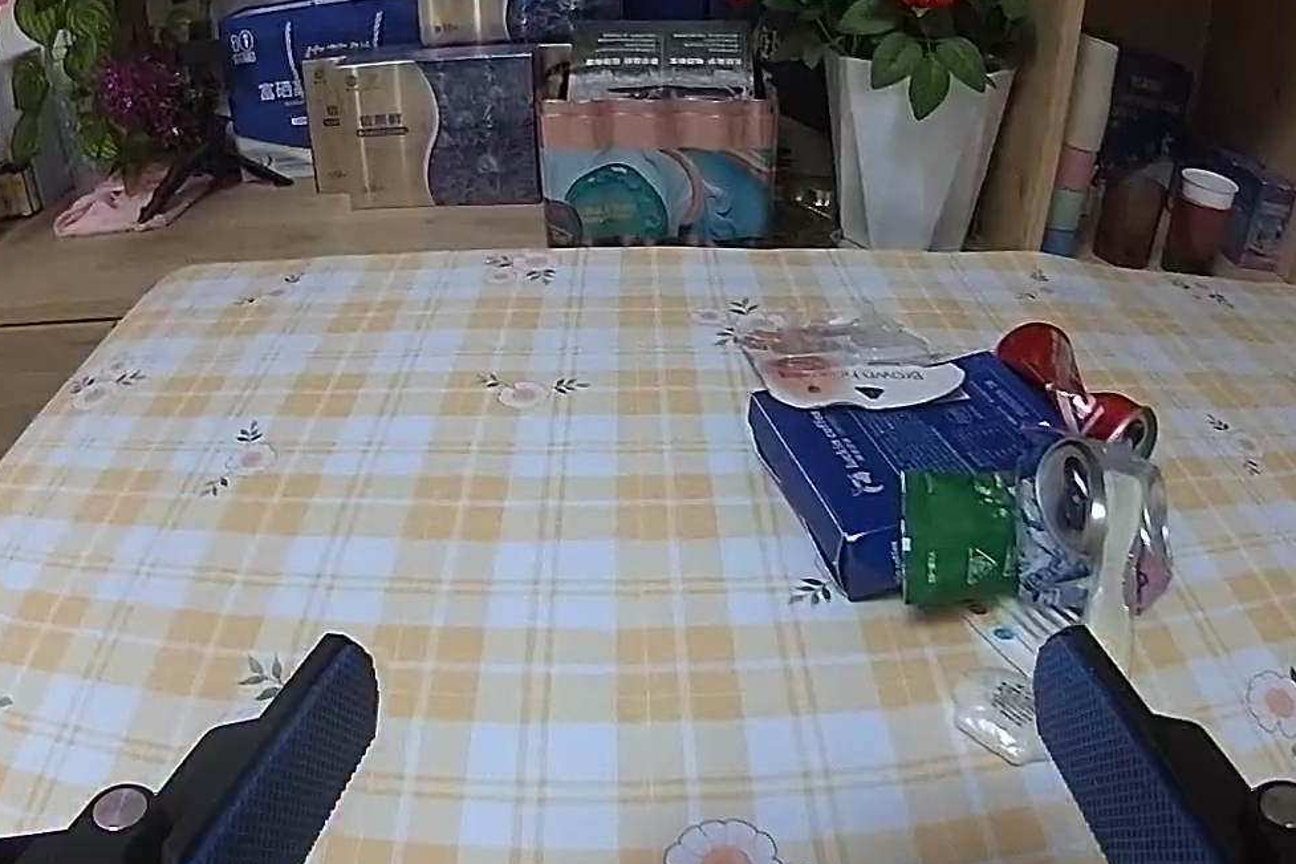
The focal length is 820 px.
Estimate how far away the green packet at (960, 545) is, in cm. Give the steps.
Real span ≈ 5.4 cm
Edges: (960, 471), (960, 601)
Span in pixels = 601 − 471 = 130 px
Distance from the camera = focal length × real span ÷ span in pixels = 820 × 5.4 ÷ 130 = 34.1 cm
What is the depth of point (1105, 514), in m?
0.33
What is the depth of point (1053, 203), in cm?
71.3
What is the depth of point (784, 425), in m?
0.39
